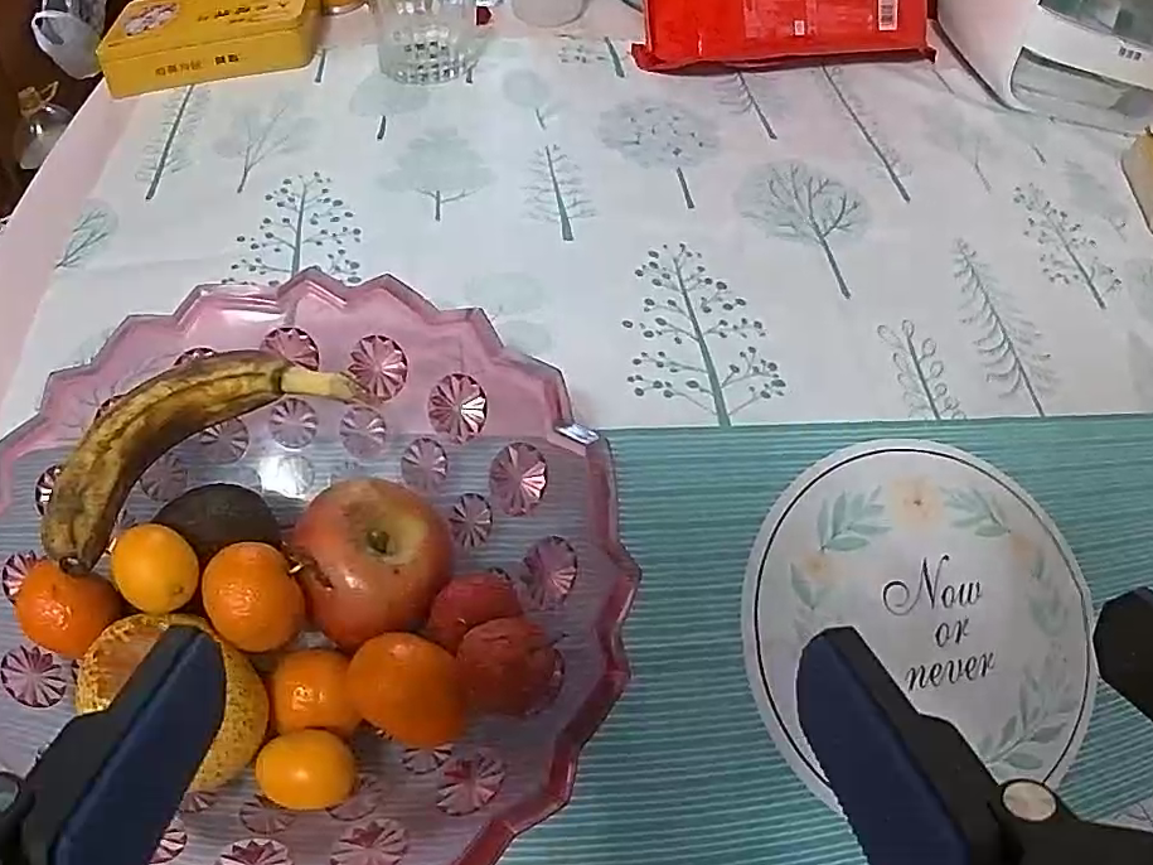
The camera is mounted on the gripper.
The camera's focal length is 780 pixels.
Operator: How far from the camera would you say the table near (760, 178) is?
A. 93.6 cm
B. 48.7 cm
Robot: B
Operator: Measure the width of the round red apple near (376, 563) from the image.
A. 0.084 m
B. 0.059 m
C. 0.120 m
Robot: B
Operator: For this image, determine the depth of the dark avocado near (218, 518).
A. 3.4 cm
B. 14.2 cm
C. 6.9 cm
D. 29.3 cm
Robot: D
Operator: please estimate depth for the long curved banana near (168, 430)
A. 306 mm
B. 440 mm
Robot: A
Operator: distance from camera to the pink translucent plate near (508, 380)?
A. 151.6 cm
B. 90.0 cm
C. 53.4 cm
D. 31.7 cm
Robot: D
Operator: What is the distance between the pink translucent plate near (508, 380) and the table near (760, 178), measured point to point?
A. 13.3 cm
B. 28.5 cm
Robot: B
